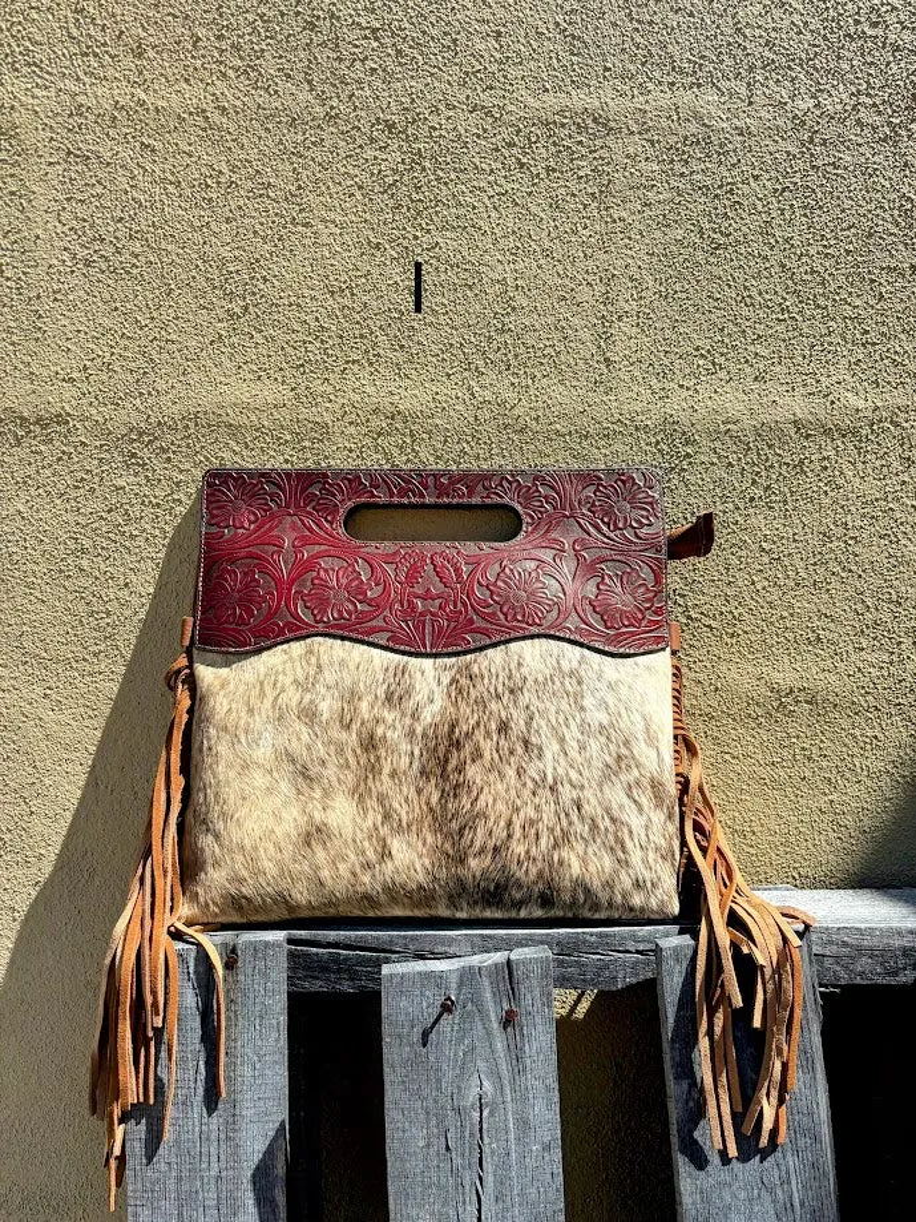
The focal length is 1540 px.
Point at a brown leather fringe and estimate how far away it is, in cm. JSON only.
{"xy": [149, 955], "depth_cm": 95.5}
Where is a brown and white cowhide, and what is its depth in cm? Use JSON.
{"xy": [430, 785], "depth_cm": 100.9}
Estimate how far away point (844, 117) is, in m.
1.193
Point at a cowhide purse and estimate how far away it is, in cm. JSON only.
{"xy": [438, 745], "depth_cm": 101.3}
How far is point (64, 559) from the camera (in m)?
1.161
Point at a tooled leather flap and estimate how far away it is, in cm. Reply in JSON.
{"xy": [431, 584], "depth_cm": 104.9}
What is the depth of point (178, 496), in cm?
116.4
